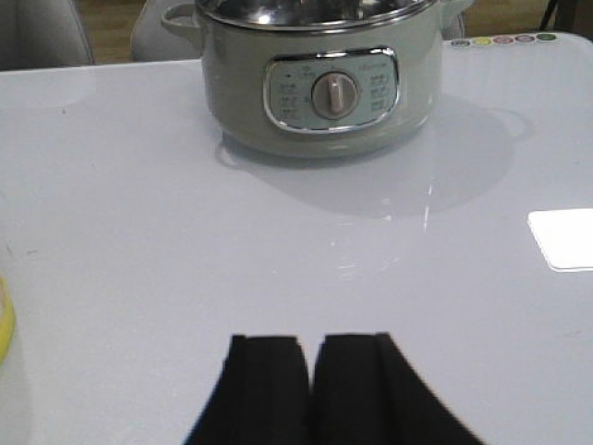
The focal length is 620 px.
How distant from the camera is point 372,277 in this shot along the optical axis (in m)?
0.465

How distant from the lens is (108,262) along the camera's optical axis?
512 mm

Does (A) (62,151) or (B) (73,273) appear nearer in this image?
(B) (73,273)

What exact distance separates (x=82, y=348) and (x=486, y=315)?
28.1 centimetres

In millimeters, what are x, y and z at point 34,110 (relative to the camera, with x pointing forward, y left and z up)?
(748, 311, 133)

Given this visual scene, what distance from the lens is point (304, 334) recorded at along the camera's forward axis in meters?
0.422

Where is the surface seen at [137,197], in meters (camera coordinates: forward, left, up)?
(0.586, 0.149, 0.023)

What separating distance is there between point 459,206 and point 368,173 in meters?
0.096

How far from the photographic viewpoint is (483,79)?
28.97 inches

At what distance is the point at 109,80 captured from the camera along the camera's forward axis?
2.626ft

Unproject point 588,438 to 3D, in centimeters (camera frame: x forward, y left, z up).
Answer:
(35.8, -16.6, -12.3)

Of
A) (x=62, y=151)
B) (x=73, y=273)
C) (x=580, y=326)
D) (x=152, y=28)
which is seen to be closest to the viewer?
(x=580, y=326)

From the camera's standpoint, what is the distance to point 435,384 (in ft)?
1.270

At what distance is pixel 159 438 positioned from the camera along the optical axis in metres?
0.379

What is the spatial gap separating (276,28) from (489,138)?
0.251 meters

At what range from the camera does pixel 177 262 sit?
50.2 cm

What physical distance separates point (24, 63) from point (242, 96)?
1.714 ft

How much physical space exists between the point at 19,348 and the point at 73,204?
0.177 metres

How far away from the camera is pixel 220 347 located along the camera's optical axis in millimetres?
425

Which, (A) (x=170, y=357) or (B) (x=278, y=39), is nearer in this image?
(A) (x=170, y=357)

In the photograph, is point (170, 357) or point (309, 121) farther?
point (309, 121)

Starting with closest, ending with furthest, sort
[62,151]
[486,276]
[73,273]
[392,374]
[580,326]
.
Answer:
[392,374] < [580,326] < [486,276] < [73,273] < [62,151]

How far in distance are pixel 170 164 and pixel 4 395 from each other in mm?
283
